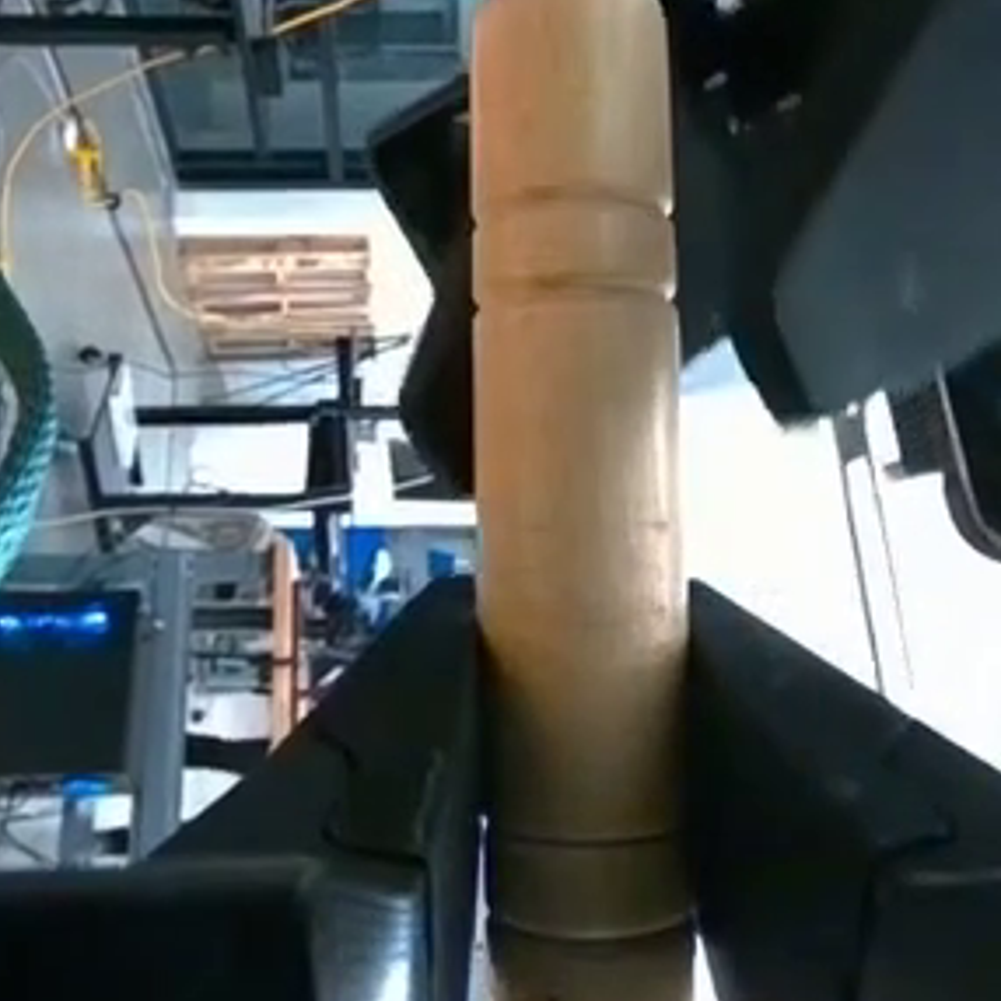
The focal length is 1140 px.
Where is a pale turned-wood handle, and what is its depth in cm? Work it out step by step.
Pixel: (582, 582)
Edges: (481, 515), (677, 510)
Span in pixels = √((677 - 481)² + (515 - 510)²) = 196 px
Physical span ≈ 1.5 cm
Depth = focal length × physical span / span in pixels = 1140 × 1.5 / 196 = 8.7 cm
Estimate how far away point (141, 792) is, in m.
2.653
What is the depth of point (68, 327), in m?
3.800
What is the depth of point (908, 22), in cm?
9.6
